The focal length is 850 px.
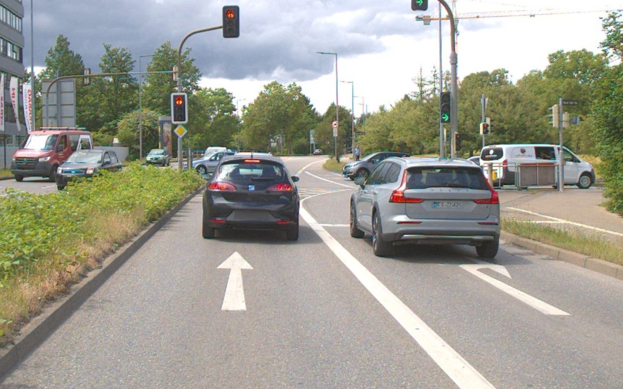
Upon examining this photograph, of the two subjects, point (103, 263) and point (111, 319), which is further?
point (103, 263)

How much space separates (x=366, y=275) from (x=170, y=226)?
24.4ft

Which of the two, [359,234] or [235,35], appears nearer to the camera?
[359,234]

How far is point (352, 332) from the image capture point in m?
7.65

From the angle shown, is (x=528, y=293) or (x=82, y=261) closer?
(x=82, y=261)

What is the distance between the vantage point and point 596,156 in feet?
87.1

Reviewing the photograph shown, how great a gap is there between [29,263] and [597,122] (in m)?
20.1

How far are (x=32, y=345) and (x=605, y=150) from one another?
20858 millimetres

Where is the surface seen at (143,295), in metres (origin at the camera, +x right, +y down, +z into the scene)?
(-1.83, 1.04, 9.25)

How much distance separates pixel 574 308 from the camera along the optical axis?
9.10 meters

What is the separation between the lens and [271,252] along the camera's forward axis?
45.4ft

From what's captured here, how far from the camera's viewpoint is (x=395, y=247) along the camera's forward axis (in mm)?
12802

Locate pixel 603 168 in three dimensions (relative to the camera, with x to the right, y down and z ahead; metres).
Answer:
(8.56, -0.74, 25.79)

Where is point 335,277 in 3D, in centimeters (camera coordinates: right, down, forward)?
(29, 100, 1097)

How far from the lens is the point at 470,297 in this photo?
9758 millimetres

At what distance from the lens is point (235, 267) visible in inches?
460

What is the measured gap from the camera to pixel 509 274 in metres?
11.5

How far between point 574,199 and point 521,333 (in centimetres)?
2287

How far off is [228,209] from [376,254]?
271cm

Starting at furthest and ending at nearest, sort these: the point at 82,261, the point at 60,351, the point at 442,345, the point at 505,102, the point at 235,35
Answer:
the point at 505,102 > the point at 235,35 > the point at 82,261 > the point at 442,345 > the point at 60,351

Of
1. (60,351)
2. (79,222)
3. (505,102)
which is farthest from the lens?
(505,102)

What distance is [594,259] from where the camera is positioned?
12179mm

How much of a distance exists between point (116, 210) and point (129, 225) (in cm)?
148
